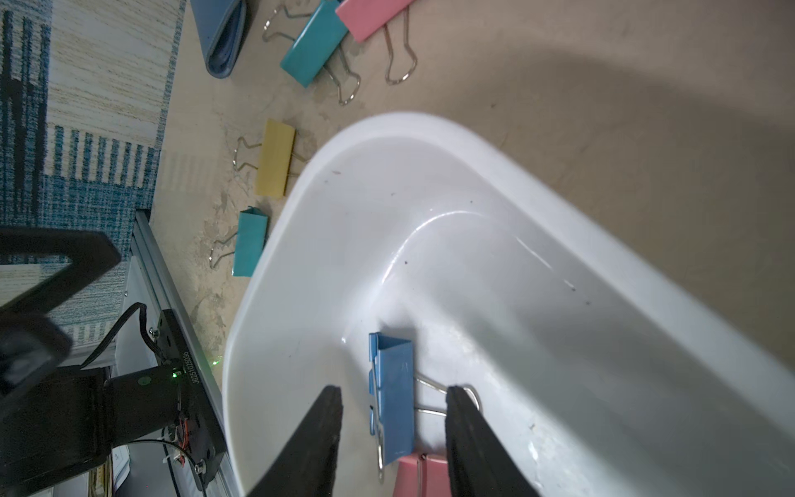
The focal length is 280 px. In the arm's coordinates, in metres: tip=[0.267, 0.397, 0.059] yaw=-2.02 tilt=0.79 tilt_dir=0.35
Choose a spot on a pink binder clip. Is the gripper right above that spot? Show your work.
Pink binder clip: at (423, 478)
Going straight down, the gripper lands at: (450, 366)
Gap right in the picture ≈ -0.010 m
Gap up in the picture ≈ -0.047 m
Picture right, in the arm's axes = (cos(yaw), sin(yaw)) = (cos(-2.02), sin(-2.02)) = (-0.434, -0.901)
Picture up, in the arm's axes = (-sin(yaw), cos(yaw)) = (0.901, -0.434)
Move = gap right × picture right + gap up × picture up = -0.010 × (-0.434, -0.901) + (-0.047) × (0.901, -0.434) = (-0.038, 0.029) m
New position = tip + move = (0.267, 0.397) + (-0.038, 0.029) = (0.229, 0.426) m
Length of the move = √((-0.038)² + 0.029²) = 0.048 m
Lined up (within 0.02 m)? 0.048 ≥ 0.02, so no
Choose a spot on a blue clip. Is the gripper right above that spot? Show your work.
Blue clip: at (390, 375)
Going straight down, the gripper lands at: (450, 366)
Gap right in the picture ≈ -0.024 m
Gap up in the picture ≈ -0.005 m
Picture right, in the arm's axes = (cos(yaw), sin(yaw)) = (cos(-2.02), sin(-2.02)) = (-0.434, -0.901)
Picture up, in the arm's axes = (-sin(yaw), cos(yaw)) = (0.901, -0.434)
Move = gap right × picture right + gap up × picture up = -0.024 × (-0.434, -0.901) + (-0.005) × (0.901, -0.434) = (0.006, 0.024) m
New position = tip + move = (0.267, 0.397) + (0.006, 0.024) = (0.273, 0.421) m
Length of the move = √(0.006² + 0.024²) = 0.025 m
Lined up (within 0.02 m)? 0.025 ≥ 0.02, so no
